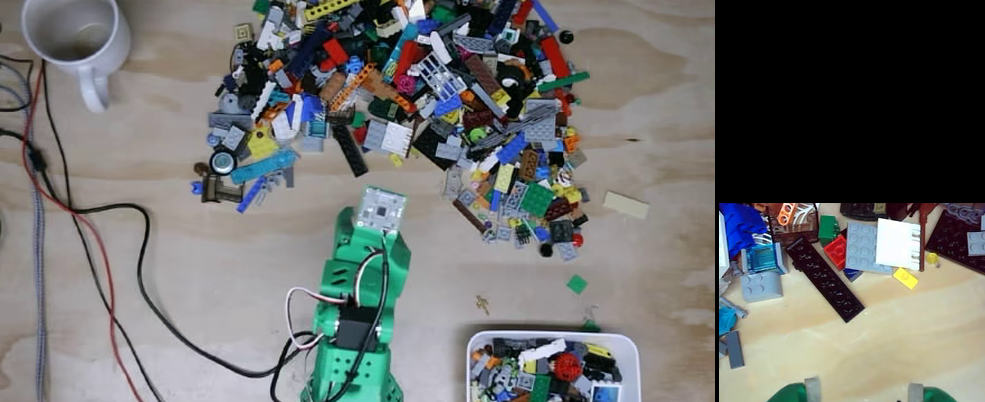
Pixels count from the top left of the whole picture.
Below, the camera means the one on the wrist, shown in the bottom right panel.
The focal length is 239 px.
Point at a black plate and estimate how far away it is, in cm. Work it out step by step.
Position in the image: (825, 279)
Edge pixels: (814, 286), (833, 270)
Apparent size = sqrt((833 - 814)**2 + (286 - 270)**2) = 25 px
Physical size ~ 2.0 cm
Distance from the camera = focal length * physical size / apparent size = 239 * 2.0 / 25 = 19.1 cm
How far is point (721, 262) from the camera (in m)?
0.185
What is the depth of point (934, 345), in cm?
19.6
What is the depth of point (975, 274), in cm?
20.5
